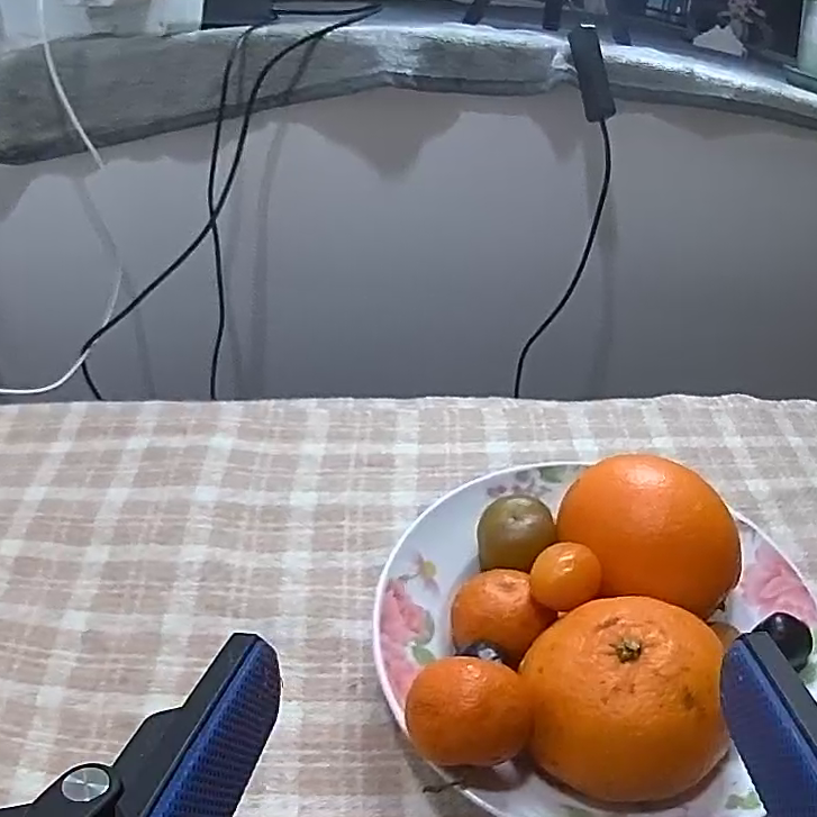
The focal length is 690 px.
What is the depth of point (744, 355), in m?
0.608
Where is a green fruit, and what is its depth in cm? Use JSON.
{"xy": [515, 528], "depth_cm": 26.7}
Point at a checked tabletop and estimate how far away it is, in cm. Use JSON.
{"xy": [64, 566], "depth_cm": 26.6}
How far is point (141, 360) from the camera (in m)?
0.518
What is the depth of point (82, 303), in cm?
47.6
